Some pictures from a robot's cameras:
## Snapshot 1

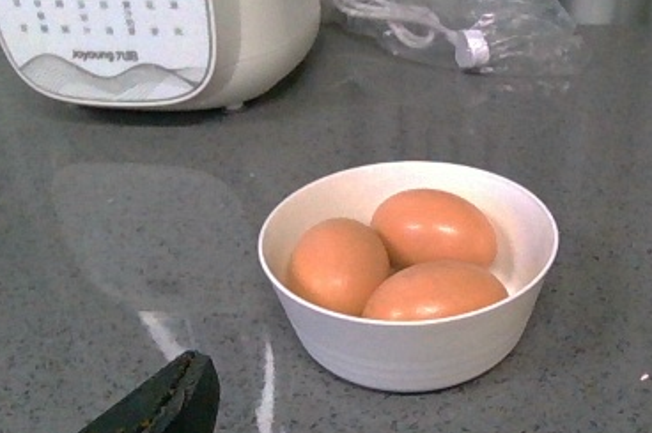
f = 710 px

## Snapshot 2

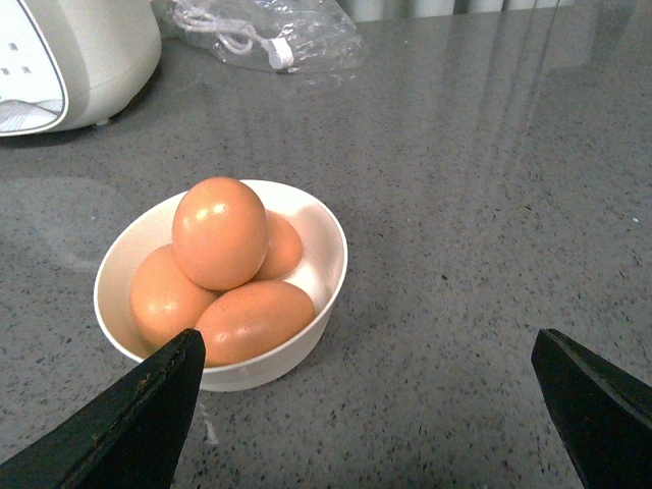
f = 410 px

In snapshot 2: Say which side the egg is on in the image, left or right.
Left.
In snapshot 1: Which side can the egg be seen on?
Right.
